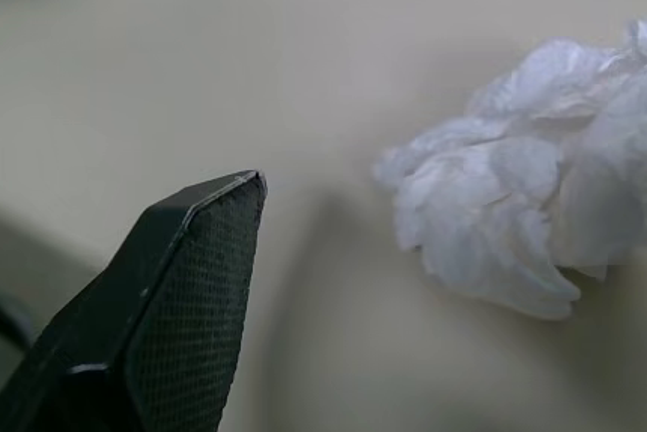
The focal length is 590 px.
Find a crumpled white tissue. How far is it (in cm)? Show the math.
Position in the image: (551, 172)
Endpoints: (498, 78), (622, 258)
Apparent span = sqrt((622 - 498)^2 + (258 - 78)^2) = 219 px
True span ≈ 3.8 cm
Distance = focal length * true span / apparent span = 590 * 3.8 / 219 = 10.2 cm
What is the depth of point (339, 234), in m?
0.116
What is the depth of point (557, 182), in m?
0.099
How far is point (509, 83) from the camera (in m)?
0.109
